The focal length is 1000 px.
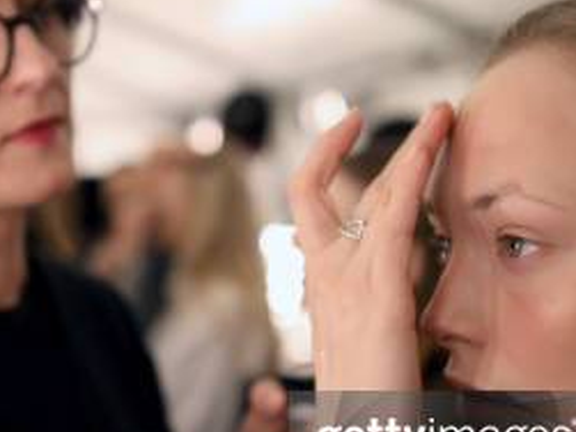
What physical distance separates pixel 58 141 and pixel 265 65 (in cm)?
461

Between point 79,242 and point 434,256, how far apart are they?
7.04ft

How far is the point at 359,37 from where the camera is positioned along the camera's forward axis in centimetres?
466

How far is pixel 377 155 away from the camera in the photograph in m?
1.41

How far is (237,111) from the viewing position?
10.1 ft

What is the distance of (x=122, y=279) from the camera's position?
3.16 m

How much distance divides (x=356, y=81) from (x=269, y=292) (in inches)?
117

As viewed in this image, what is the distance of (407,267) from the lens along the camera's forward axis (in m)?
0.52

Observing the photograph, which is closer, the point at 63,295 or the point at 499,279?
the point at 499,279

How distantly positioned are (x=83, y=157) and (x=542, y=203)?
6.81 m

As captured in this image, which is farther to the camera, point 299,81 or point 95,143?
point 95,143

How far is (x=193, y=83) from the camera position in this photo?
560cm

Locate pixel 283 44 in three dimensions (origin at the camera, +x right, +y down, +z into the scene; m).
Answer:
(-0.03, -0.83, 5.02)

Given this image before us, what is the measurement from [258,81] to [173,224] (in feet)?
10.0

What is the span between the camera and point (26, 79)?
30.6 inches

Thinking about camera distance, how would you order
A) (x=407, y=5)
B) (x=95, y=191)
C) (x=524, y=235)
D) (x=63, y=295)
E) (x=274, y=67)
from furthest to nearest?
(x=274, y=67) → (x=407, y=5) → (x=95, y=191) → (x=63, y=295) → (x=524, y=235)

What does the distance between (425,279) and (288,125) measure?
474 centimetres

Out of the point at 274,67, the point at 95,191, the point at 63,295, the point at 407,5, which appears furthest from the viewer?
the point at 274,67

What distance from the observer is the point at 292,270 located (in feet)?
2.30

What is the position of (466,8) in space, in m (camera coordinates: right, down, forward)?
(0.65, -0.76, 3.89)

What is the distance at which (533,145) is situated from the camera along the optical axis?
63 centimetres

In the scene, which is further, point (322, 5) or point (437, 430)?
point (322, 5)

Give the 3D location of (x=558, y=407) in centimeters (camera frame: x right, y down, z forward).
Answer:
(16, 12, 62)
